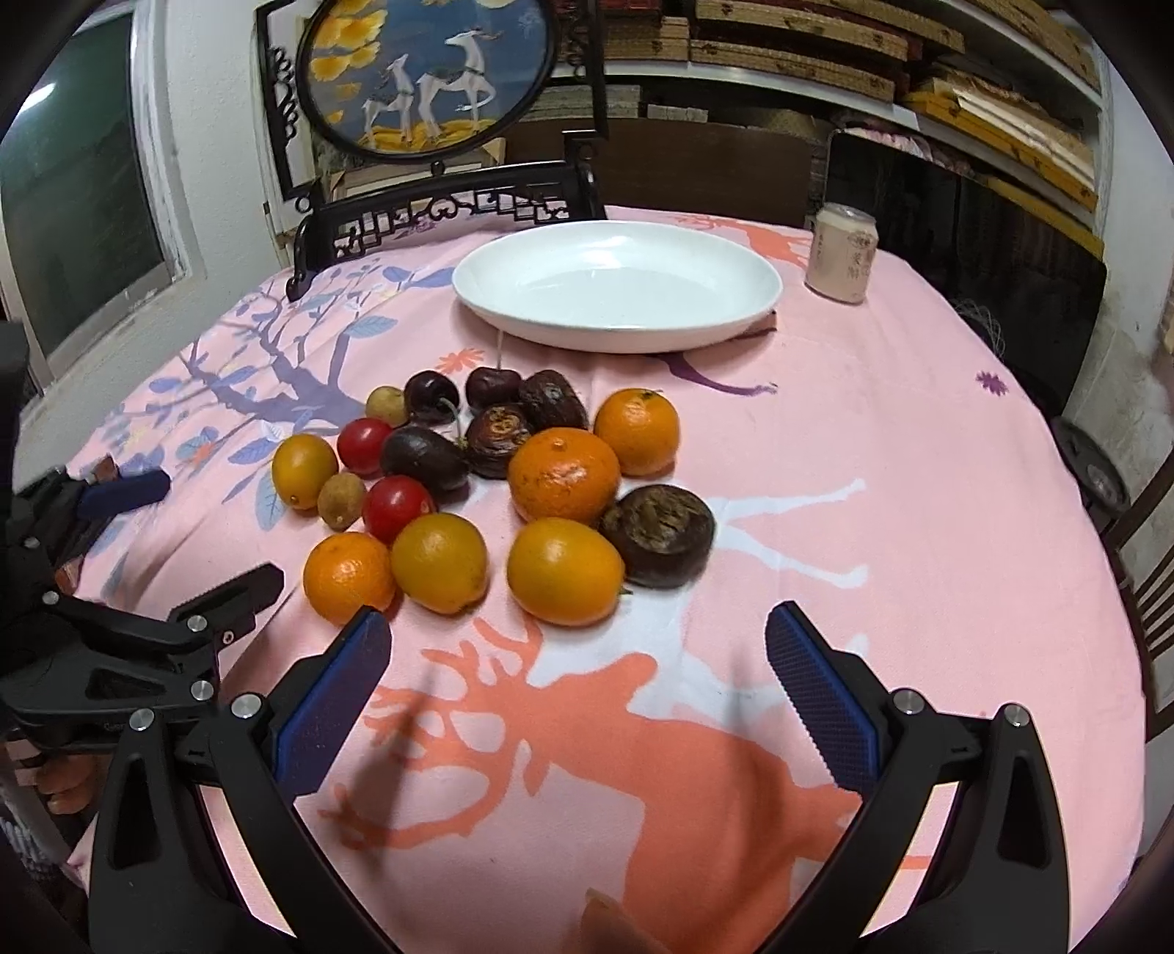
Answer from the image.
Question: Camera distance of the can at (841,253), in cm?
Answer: 32.5

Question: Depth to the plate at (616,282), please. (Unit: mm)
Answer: 359

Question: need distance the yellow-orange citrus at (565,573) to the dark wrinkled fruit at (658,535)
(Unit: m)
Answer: 0.037

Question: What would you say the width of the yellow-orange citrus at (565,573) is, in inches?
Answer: 1.6

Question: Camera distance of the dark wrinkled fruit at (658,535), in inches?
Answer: 6.2

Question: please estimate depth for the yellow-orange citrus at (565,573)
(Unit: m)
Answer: 0.143

